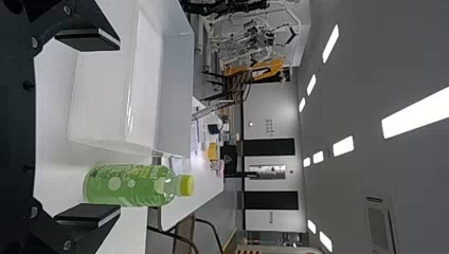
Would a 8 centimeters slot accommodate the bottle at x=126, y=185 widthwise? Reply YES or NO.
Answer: YES
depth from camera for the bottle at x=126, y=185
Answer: about 31.9 centimeters
